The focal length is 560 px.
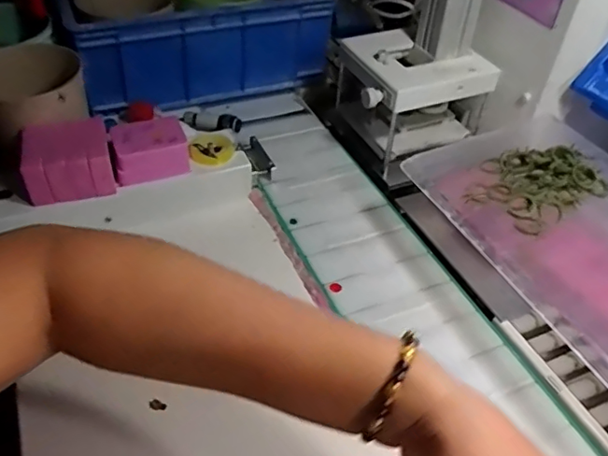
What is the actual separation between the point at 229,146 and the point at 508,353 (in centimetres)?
33.0

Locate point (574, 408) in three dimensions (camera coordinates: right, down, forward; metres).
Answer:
(0.208, 0.139, 0.437)

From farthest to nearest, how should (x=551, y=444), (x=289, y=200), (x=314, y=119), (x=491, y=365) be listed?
(x=314, y=119) > (x=289, y=200) > (x=491, y=365) > (x=551, y=444)

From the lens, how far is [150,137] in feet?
1.760

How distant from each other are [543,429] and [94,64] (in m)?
0.568

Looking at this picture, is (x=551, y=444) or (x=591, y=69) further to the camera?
(x=591, y=69)

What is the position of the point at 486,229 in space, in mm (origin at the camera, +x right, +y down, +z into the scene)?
(141, 1, 437)

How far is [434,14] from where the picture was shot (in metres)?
0.585

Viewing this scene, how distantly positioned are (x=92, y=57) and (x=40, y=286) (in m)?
0.429

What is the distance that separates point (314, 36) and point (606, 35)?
1.104 feet

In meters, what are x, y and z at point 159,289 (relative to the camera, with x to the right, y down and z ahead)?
(-0.069, 0.029, 0.264)

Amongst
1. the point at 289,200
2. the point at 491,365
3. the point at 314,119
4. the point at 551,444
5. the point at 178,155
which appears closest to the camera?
the point at 551,444

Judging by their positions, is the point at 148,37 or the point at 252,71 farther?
the point at 252,71

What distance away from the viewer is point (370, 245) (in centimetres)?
54.1

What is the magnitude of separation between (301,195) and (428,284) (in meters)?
0.164

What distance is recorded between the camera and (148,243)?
28.2cm

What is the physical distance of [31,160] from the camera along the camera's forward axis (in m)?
0.483

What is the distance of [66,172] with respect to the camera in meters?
0.489

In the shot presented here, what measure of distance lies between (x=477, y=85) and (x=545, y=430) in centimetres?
35.0

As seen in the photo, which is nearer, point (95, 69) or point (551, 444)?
point (551, 444)

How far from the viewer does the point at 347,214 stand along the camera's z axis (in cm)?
56.9

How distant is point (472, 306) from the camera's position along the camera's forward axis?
500mm

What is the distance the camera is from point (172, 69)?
0.666 m
